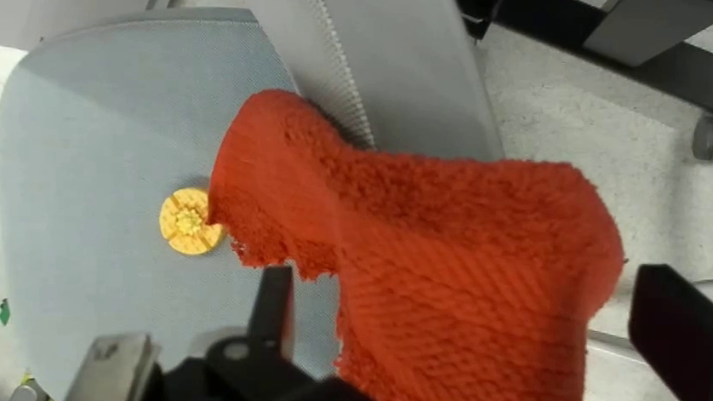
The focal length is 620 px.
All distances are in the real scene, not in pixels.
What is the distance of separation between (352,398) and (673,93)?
3.101 feet

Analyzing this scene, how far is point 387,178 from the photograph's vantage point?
0.18m

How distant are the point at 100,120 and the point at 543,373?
0.63 m

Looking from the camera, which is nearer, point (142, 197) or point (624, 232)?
point (142, 197)

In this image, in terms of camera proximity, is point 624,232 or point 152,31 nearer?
point 152,31

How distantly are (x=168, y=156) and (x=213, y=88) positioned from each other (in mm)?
90

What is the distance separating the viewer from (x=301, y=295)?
26.65 inches

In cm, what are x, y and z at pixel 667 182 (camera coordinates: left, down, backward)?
(-49.3, -2.8, -99.3)

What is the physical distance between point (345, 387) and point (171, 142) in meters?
0.62

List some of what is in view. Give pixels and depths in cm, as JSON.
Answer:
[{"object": "cloth", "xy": [466, 283], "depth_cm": 16.7}, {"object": "seat", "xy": [84, 147], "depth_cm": 70.0}, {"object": "yellow disc", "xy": [185, 214], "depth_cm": 66.4}]

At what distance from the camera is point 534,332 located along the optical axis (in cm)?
16.4

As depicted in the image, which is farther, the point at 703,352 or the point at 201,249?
the point at 201,249

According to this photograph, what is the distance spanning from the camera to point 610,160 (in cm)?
101.2

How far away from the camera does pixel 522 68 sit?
1.03 meters

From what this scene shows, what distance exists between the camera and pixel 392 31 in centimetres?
19.7

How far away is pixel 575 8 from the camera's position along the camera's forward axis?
36.87 inches

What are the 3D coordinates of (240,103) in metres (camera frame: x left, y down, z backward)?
(0.122, -0.102, -0.659)

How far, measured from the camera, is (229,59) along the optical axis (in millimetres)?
652
